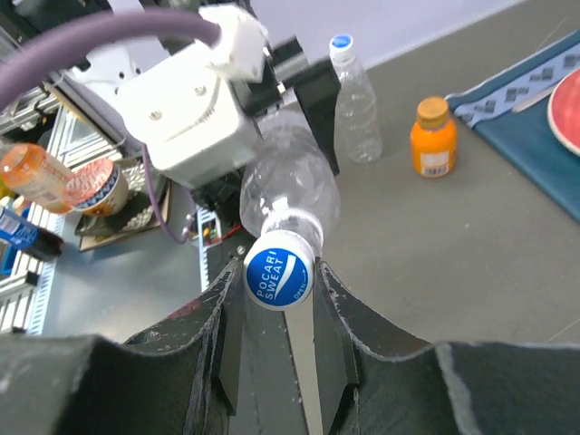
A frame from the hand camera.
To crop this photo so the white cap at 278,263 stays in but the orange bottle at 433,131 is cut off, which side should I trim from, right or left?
right
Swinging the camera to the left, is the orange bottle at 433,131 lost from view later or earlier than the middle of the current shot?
earlier
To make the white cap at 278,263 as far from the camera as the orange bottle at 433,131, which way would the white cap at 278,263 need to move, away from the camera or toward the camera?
away from the camera
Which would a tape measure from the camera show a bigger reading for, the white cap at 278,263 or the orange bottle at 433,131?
the orange bottle
